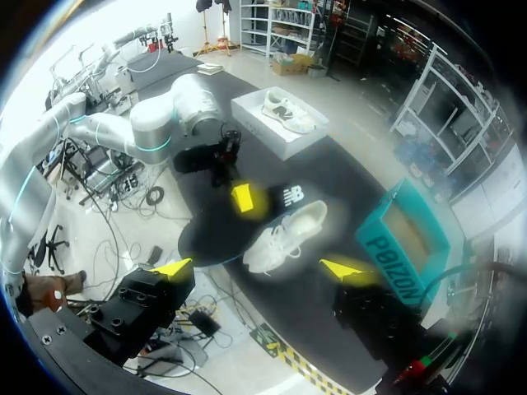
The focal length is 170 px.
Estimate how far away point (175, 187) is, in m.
1.487
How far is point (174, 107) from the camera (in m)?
0.323
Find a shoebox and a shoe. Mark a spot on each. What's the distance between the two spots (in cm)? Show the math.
Shoebox: at (286, 143), depth ≈ 59.5 cm
Shoe: at (278, 243), depth ≈ 44.0 cm
Difference in the image plane ≈ 31.7 cm
Depth difference = 59.5 - 44.0 = 15.5 cm
Straight-line distance = √(difference in the image plane² + depth difference²) = √(31.7² + 15.5²) = 35.3 cm
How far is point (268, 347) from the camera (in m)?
0.911
